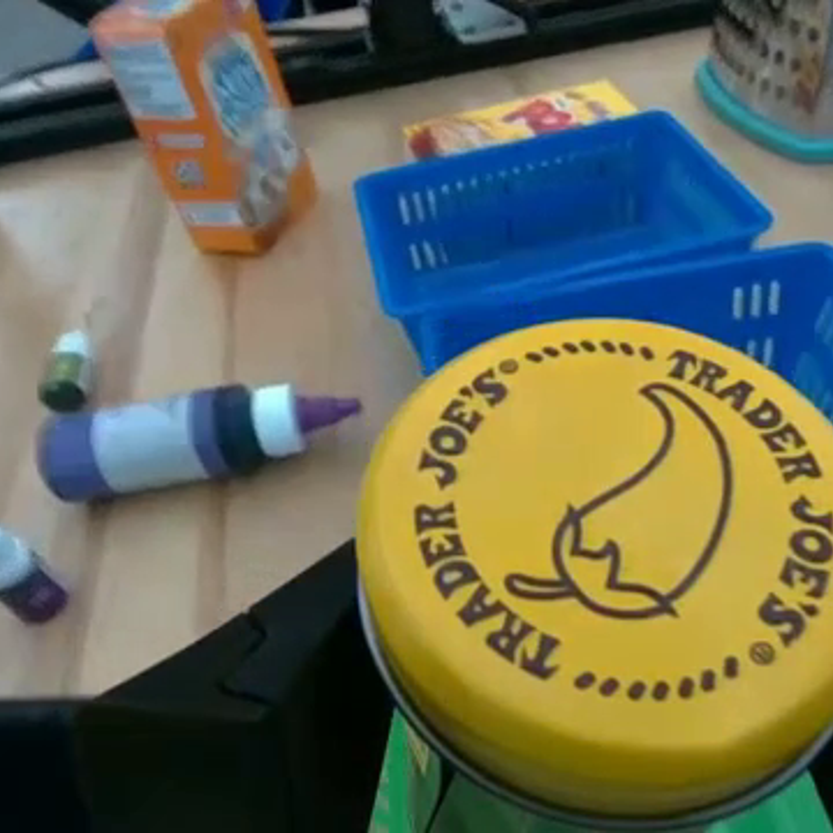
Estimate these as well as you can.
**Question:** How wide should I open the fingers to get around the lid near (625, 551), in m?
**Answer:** roughly 0.045 m

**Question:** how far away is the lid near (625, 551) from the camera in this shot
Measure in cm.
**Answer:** roughly 6.2 cm

